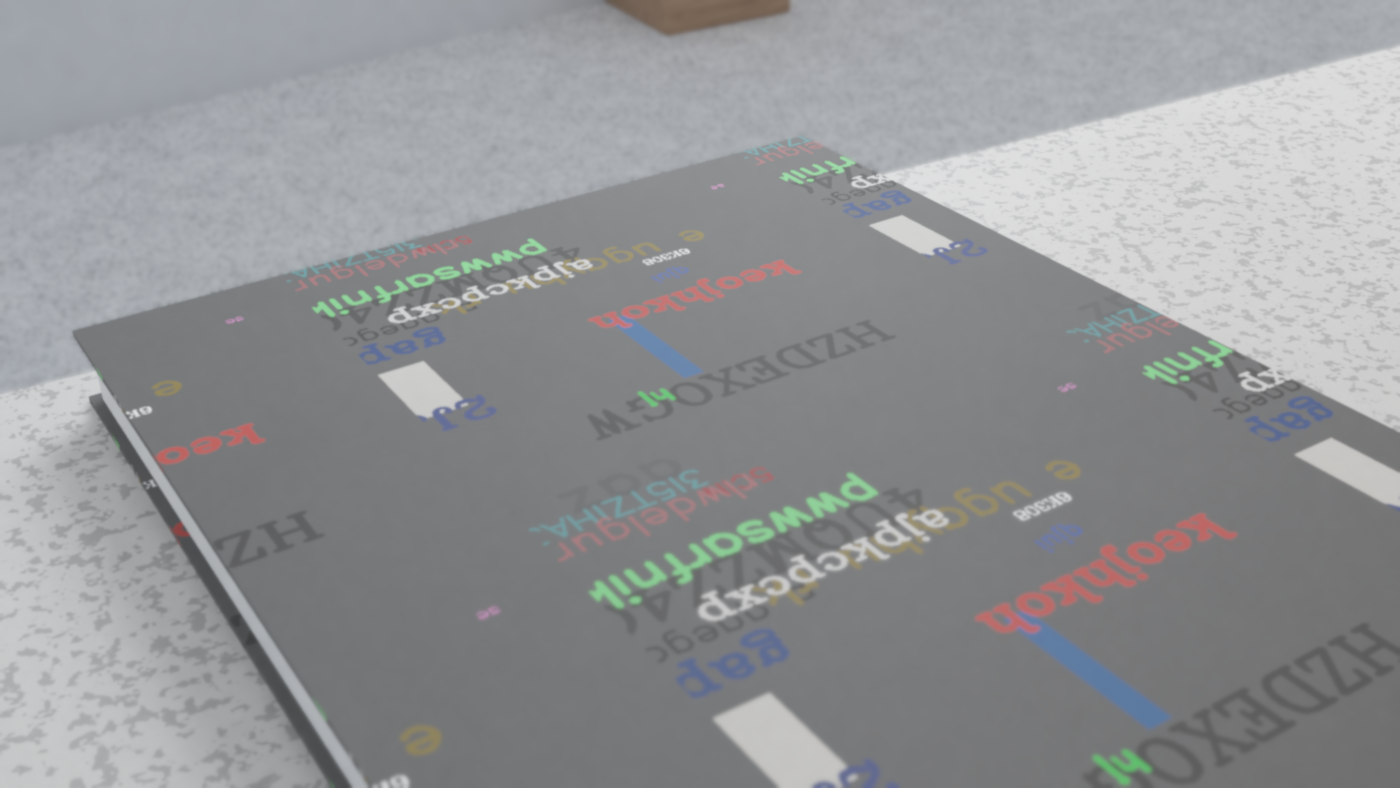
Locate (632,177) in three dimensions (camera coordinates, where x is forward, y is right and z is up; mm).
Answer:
(2217, -93, 297)

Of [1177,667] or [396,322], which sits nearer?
[1177,667]

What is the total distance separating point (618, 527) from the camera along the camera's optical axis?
172mm

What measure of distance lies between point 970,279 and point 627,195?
58 mm

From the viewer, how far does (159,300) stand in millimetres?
1928

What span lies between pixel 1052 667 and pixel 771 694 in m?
0.03

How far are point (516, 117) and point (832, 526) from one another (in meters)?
2.32

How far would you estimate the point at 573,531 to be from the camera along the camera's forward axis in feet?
0.56

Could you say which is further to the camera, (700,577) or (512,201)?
(512,201)

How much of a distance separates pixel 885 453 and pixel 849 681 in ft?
0.13

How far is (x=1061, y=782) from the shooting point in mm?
137

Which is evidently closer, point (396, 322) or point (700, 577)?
point (700, 577)

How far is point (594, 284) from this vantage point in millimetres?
224

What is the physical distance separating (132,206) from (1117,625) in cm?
219.6

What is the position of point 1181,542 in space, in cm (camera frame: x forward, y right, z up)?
(16.7, 5.0, -1.5)

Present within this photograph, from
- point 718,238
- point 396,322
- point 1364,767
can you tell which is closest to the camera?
point 1364,767

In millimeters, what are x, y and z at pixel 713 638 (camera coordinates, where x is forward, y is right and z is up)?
(156, 1, -24)

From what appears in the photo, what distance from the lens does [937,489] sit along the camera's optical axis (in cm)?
17.7

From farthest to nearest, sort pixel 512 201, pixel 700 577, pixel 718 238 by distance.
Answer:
pixel 512 201 → pixel 718 238 → pixel 700 577

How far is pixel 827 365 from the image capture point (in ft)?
0.66

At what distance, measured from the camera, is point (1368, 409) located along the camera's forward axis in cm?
21.0

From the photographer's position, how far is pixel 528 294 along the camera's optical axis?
221 millimetres
